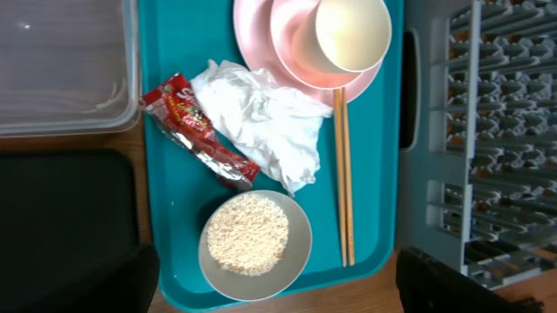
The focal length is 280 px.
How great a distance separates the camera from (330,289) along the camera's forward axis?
0.38 meters

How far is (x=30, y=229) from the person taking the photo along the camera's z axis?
0.27m

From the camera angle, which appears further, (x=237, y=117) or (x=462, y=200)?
(x=462, y=200)

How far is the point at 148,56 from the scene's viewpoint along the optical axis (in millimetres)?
272

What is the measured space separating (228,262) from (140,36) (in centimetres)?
24.8

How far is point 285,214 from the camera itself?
333 millimetres

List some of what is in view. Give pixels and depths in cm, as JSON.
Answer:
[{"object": "wrapper", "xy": [196, 130], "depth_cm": 28.6}]

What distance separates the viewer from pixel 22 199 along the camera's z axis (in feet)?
0.85

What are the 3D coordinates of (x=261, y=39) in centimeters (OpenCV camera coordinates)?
(-2.0, -12.8, 30.6)

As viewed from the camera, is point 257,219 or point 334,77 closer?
point 334,77

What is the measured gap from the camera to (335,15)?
0.26 metres

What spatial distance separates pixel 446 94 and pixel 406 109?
0.06 m

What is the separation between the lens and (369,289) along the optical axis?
0.40m

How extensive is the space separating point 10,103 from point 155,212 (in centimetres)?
15.8

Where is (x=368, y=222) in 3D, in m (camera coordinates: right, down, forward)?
(0.122, 0.089, 0.390)

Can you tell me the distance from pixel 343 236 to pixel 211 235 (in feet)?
0.56

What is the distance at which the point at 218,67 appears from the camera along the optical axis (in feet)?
0.87

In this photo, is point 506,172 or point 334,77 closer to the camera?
point 334,77
